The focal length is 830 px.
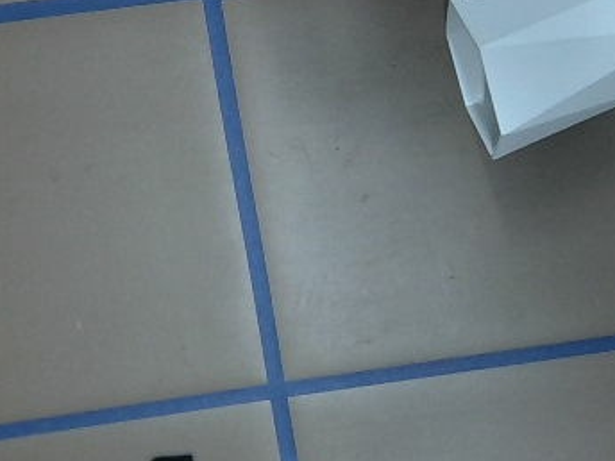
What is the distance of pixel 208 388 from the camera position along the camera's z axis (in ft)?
1.677

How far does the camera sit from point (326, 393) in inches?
20.03

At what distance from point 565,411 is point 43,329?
315 mm

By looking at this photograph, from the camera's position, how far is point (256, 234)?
484 mm

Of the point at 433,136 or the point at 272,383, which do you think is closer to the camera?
the point at 433,136

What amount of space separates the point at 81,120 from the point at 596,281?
0.310m

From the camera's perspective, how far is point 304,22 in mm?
450

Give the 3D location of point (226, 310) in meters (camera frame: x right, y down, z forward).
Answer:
(-0.047, 0.046, 0.497)

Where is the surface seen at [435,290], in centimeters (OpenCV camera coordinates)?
(7.5, 3.5, 48.7)

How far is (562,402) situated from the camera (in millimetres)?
503

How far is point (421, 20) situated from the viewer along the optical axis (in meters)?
0.446

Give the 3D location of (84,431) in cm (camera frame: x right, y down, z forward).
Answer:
(-13.2, 11.9, 52.2)

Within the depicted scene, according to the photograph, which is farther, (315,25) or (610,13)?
(315,25)

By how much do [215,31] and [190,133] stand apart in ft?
0.193

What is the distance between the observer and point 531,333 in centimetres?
49.2

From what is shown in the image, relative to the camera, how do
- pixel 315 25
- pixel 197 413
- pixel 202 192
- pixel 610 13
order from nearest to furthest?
1. pixel 610 13
2. pixel 315 25
3. pixel 202 192
4. pixel 197 413

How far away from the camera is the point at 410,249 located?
48.2 centimetres

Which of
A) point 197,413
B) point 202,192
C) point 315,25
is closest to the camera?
point 315,25

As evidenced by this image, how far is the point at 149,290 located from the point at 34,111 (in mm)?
119

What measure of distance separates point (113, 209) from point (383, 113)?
0.534 feet

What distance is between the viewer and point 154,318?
50.1 cm

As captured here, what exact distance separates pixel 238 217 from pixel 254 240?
16 mm
